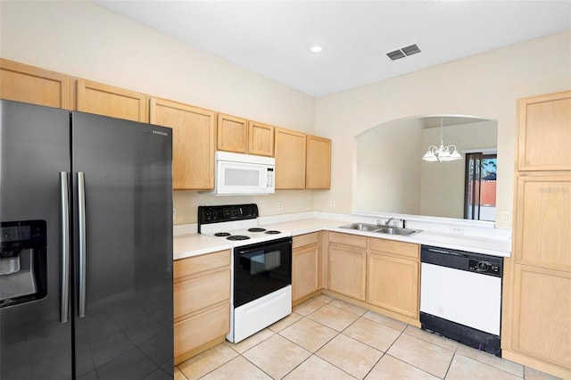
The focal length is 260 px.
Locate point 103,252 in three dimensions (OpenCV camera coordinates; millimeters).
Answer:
(-1014, 351, 1471)

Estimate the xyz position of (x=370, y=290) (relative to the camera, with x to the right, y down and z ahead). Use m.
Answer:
(0.98, 1.15, 3.02)

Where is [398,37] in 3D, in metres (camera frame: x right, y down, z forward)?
(1.05, -1.43, 2.46)

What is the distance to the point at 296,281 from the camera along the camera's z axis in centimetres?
308

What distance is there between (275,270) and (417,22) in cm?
263

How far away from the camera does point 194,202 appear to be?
9.10ft

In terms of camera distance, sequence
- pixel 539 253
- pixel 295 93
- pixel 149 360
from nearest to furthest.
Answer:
pixel 149 360 → pixel 539 253 → pixel 295 93

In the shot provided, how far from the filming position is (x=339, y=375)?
2.04 metres

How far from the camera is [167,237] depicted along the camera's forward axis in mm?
1780

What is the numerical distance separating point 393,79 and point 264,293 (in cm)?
304

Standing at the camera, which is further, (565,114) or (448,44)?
(448,44)

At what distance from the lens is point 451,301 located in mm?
2469

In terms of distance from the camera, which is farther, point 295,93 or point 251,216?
point 295,93

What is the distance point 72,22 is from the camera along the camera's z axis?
2.00m

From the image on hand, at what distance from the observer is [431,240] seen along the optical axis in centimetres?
260

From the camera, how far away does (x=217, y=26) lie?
7.74 ft

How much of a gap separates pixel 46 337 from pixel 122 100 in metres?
1.59

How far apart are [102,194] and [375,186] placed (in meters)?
4.40

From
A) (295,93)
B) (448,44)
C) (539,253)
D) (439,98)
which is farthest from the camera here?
(295,93)

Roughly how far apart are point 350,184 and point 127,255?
9.87 ft

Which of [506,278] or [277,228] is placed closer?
[506,278]

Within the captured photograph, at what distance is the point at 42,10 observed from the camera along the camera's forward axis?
6.16ft

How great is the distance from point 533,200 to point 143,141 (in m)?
2.91
